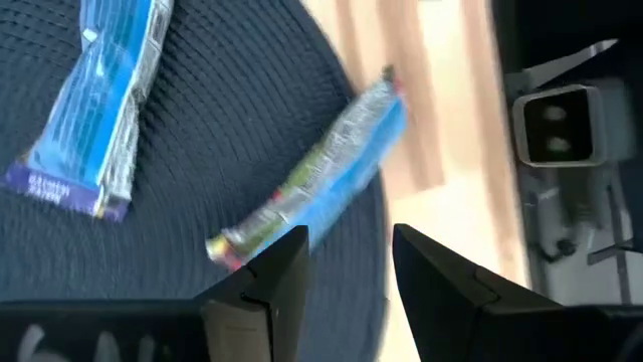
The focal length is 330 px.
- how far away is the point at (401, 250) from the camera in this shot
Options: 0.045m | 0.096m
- 0.096m
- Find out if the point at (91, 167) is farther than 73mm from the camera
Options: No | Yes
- Yes
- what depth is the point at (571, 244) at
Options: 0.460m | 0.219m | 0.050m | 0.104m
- 0.219m
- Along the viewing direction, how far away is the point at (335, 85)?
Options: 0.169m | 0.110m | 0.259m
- 0.169m
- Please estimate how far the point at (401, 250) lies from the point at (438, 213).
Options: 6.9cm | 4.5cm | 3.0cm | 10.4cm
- 10.4cm
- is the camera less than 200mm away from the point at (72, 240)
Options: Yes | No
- Yes
